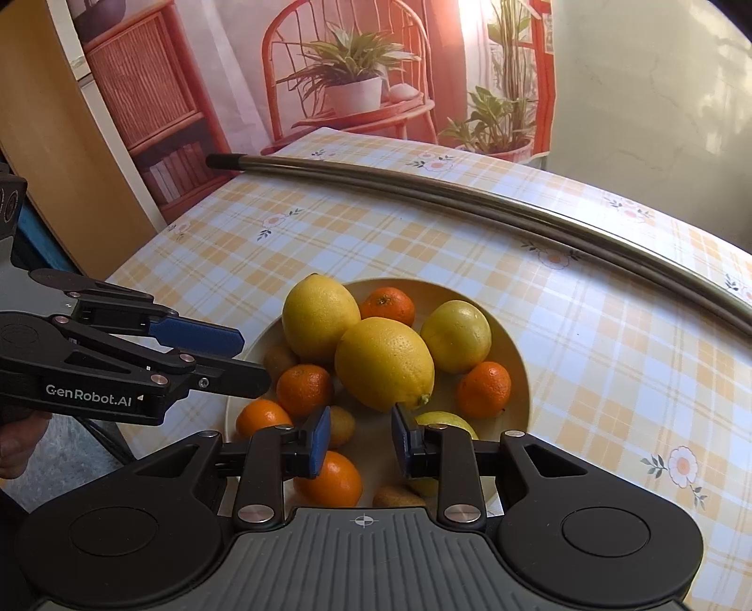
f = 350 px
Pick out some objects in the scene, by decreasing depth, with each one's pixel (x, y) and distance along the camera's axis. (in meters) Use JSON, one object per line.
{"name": "brown kiwi", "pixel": [279, 358], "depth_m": 0.240}
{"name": "yellow lemon", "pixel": [317, 312], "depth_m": 0.225}
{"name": "round beige bowl", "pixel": [371, 449], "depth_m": 0.210}
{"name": "yellow lemon", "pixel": [457, 336], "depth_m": 0.207}
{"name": "brown kiwi", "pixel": [342, 423], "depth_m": 0.204}
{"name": "yellow lemon", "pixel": [383, 363], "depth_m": 0.192}
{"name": "brown kiwi", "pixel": [386, 496], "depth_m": 0.170}
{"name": "yellow lemon", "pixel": [426, 487], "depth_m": 0.164}

